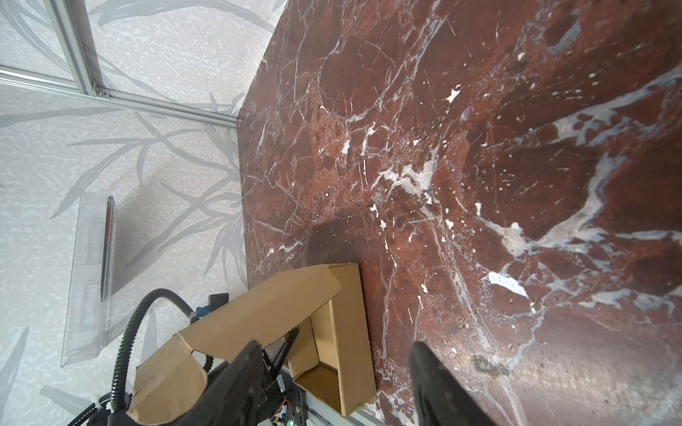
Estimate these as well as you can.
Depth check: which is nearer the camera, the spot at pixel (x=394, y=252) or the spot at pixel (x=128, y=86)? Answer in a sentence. Of the spot at pixel (x=128, y=86) and the spot at pixel (x=394, y=252), the one nearer the lens is the spot at pixel (x=394, y=252).
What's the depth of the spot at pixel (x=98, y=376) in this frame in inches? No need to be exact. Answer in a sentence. As far as I can tell, the spot at pixel (x=98, y=376) is 23 in from the camera.
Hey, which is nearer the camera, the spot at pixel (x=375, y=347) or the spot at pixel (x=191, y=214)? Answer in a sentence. Checking the spot at pixel (x=375, y=347) against the spot at pixel (x=191, y=214), the one with less depth is the spot at pixel (x=375, y=347).
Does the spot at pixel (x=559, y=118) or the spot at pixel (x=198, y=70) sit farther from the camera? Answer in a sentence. Ranking the spot at pixel (x=559, y=118) and the spot at pixel (x=198, y=70) by depth, the farther comes out as the spot at pixel (x=198, y=70).
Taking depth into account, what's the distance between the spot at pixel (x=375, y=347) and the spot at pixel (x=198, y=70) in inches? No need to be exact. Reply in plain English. Straight-line distance, the spot at pixel (x=375, y=347) to the spot at pixel (x=198, y=70): 31 in.
